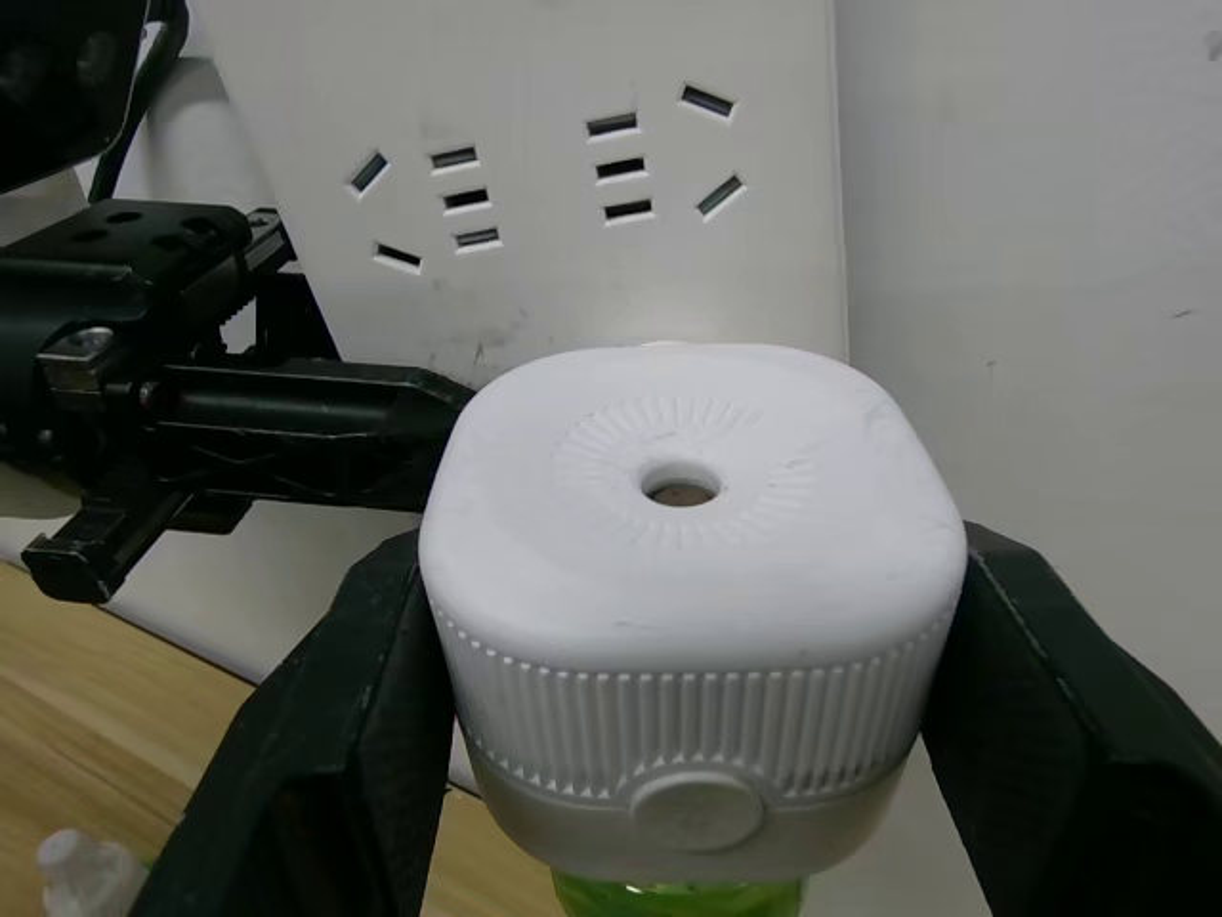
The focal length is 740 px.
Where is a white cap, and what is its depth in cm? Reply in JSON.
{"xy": [694, 553], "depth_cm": 7.2}
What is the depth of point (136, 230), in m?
0.134
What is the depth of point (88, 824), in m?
0.314
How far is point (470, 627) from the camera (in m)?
0.068
